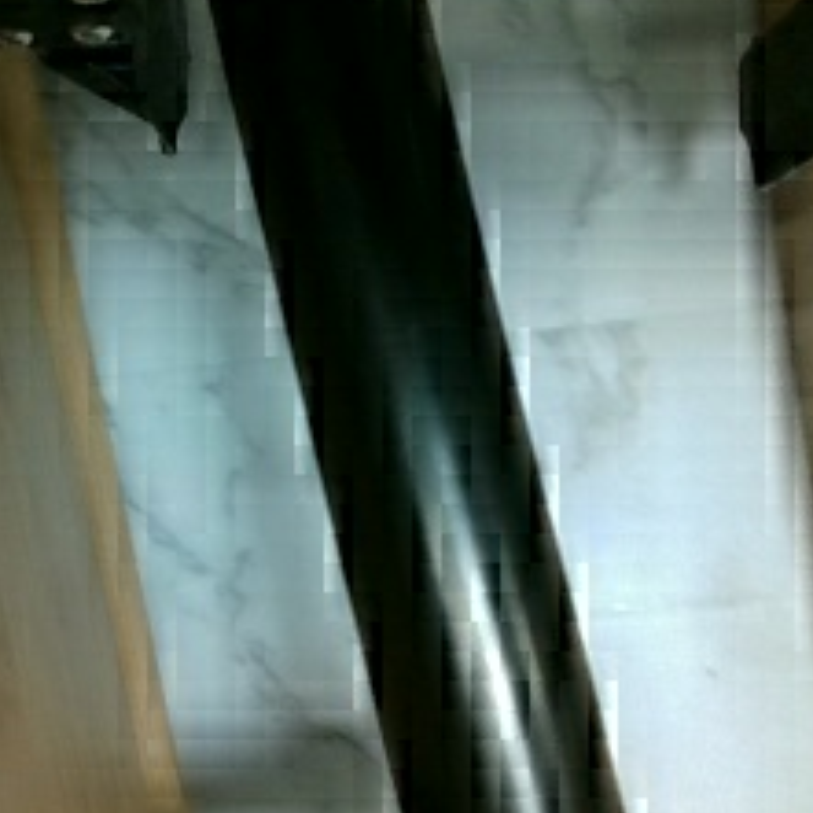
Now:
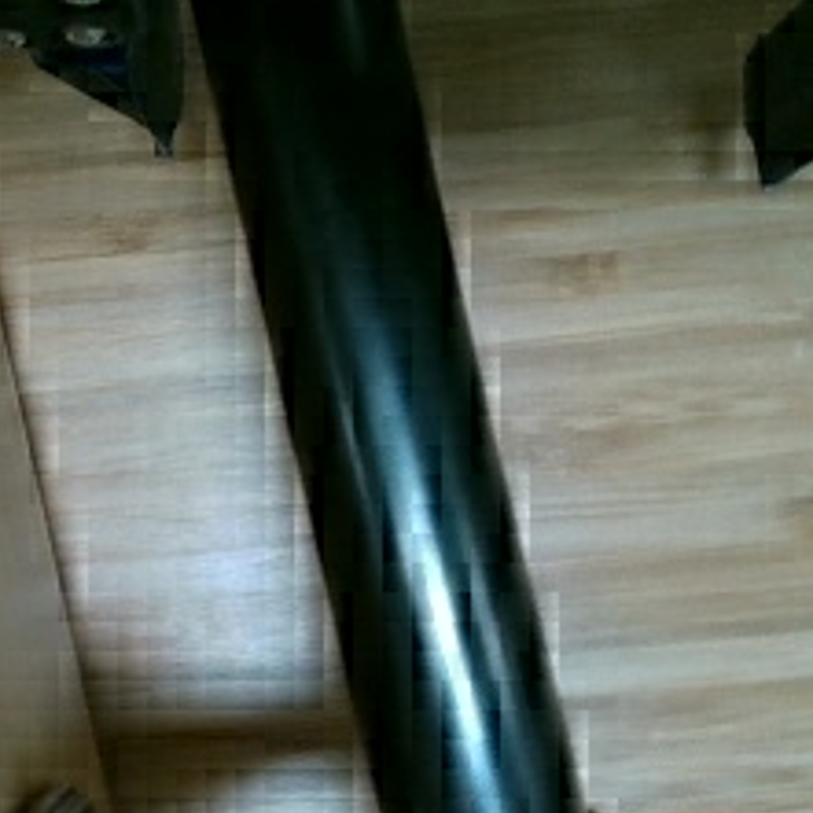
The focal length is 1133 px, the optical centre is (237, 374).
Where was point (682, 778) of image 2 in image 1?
out of view
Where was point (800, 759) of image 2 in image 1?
out of view
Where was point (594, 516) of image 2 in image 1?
out of view
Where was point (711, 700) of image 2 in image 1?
out of view
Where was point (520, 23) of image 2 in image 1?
out of view
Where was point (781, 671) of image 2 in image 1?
out of view
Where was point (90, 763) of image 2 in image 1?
out of view
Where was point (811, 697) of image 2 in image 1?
out of view
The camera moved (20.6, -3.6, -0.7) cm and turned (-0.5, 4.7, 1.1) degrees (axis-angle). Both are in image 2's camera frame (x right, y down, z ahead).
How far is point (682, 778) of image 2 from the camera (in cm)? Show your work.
Same point in image 1: out of view, so can't triangulate
Estimated depth ≈ 19.3 cm
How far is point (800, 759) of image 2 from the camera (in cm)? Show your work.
Same point in image 1: out of view, so can't triangulate
Estimated depth ≈ 19.3 cm
